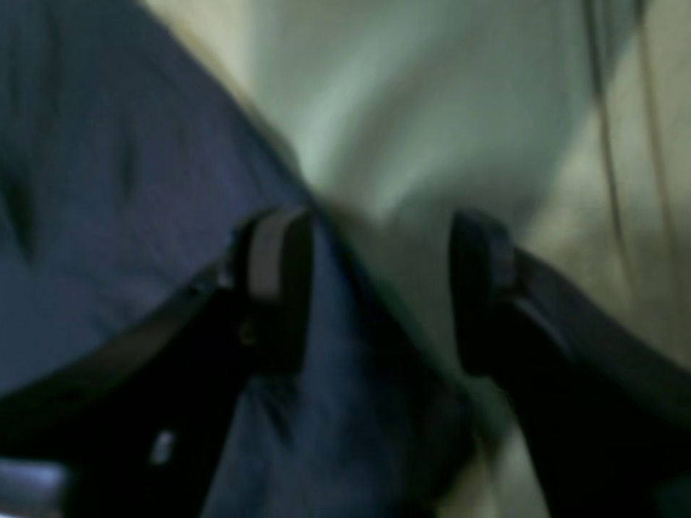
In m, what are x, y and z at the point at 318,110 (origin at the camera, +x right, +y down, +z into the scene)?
(-0.010, -0.060, 0.160)

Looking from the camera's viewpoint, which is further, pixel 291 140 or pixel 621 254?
pixel 291 140

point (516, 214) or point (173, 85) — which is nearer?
point (516, 214)

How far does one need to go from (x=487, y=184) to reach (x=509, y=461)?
0.089 metres

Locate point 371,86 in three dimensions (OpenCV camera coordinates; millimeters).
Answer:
(10, -67, 154)

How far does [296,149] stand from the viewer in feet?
0.524

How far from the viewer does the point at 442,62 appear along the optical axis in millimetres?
146

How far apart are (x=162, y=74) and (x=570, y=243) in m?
0.179

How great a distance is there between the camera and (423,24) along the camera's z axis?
15.0cm

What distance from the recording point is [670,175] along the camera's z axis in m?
0.116

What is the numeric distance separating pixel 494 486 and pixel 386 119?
0.130m

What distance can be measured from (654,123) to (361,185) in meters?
0.099

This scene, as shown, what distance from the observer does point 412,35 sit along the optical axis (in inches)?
5.95

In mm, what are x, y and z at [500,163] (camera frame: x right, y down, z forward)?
(54, -33, 134)

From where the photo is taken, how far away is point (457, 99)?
14.2 centimetres

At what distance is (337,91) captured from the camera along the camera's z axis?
0.519 feet

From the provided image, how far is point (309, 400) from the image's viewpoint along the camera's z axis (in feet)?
0.429

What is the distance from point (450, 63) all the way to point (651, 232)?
0.297 feet

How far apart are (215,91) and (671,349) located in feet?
0.626

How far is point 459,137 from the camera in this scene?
0.140m
